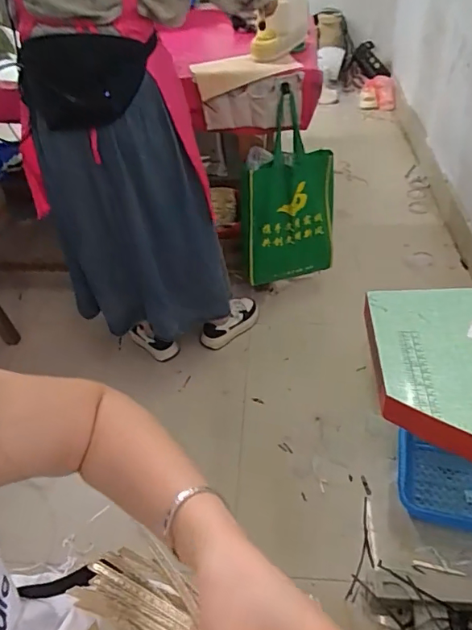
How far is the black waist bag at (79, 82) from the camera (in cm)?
92.3
